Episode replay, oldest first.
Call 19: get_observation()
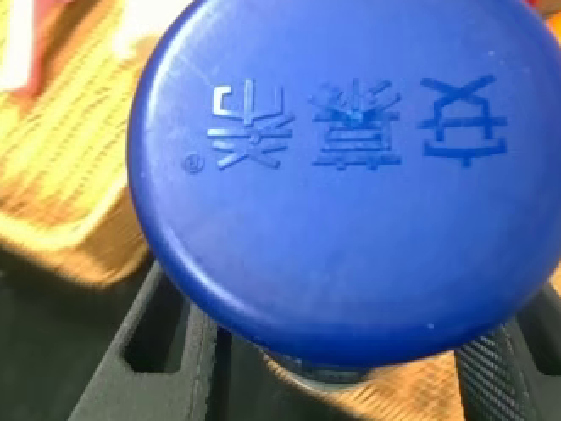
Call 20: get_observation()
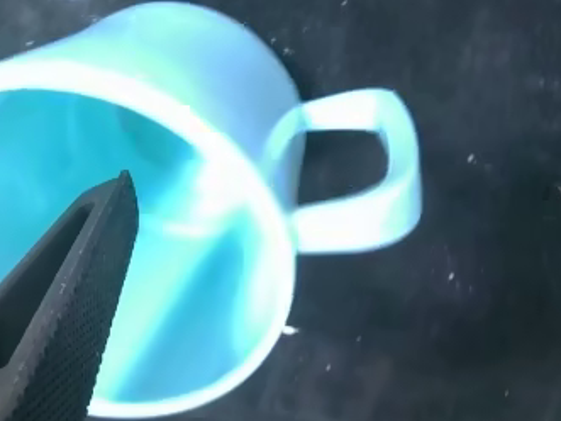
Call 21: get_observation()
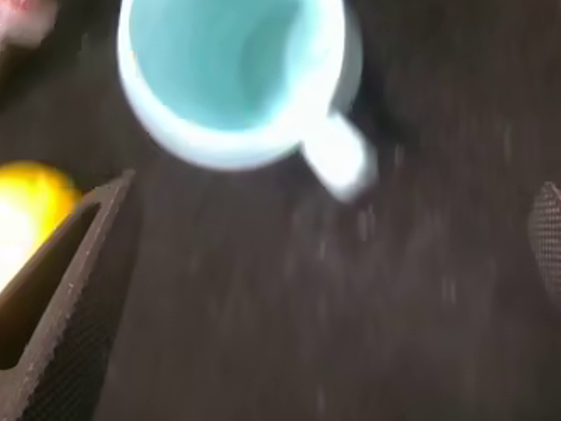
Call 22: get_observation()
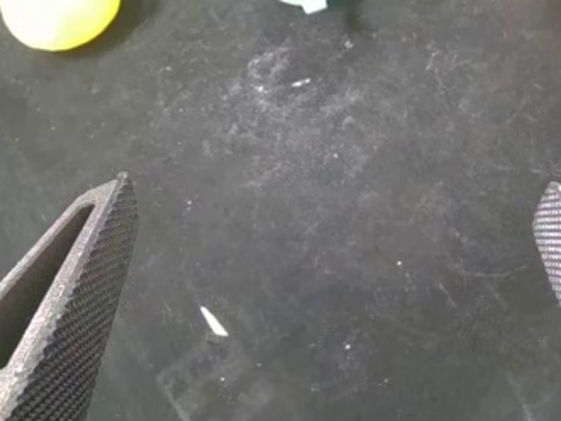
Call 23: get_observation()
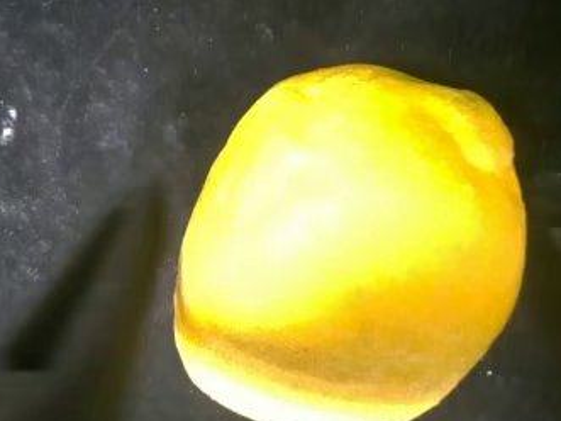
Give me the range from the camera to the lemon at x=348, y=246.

3.3 in

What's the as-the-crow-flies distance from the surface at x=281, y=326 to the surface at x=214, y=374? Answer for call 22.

1.7 in

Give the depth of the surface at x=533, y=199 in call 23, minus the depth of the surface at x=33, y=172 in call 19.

-9.6 in

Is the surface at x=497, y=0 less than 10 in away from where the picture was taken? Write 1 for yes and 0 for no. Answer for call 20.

1

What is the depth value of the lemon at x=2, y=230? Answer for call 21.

10.7 in

